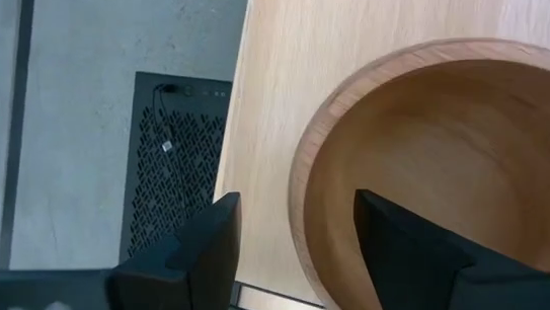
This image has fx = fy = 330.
> Give the depth of the wooden cup at (446, 165) relative to the camera. Roughly is fine.
138 millimeters
> Please report the distance between the lens and the spot at (312, 110). Roughly is fine.
148 millimeters
> What's the spatial distance between the spot at (72, 202) and the spot at (128, 0)? Roughly is fine.
749 millimeters
> Which of the spot at (279, 239) and the spot at (128, 0) is the camera farther from?
The spot at (128, 0)
> At what distance from the camera does the spot at (72, 202) appear? Roughly is fine.
1164 millimeters
> is the spot at (19, 190) further away than 700 millimeters from cam
Return a boolean.
True
> The spot at (24, 43) closer than the spot at (441, 174)? Return a boolean.
False
